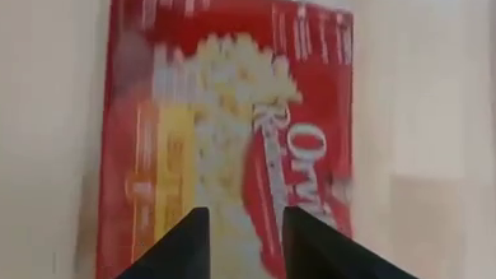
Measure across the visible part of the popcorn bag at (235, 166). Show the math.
Actual size ≈ 10.1 cm
Edges: (102, 160), (350, 172)
Apparent size = √((350 - 102)² + (172 - 160)²) = 248 px
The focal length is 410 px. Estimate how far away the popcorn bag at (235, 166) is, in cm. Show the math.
Distance from the camera = focal length × actual size / apparent size = 410 × 10.1 / 248 = 16.7 cm
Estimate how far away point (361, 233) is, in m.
0.183
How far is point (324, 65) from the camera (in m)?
0.176
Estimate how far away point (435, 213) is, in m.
0.197
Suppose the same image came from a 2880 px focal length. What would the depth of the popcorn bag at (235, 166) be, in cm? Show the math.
Distance from the camera = focal length × actual size / apparent size = 2880 × 10.1 / 248 = 117.3 cm
